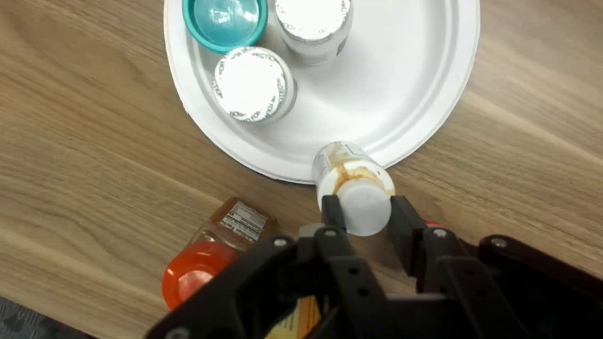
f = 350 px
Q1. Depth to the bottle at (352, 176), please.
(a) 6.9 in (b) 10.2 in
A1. a

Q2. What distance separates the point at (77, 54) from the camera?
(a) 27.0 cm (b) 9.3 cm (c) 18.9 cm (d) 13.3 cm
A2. a

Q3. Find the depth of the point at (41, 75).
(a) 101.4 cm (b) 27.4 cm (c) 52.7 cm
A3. b

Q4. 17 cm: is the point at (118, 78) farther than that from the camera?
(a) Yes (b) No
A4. a

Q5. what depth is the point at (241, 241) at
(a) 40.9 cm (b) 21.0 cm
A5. b

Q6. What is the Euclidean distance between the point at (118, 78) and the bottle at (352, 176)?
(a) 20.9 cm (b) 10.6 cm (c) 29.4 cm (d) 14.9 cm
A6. a

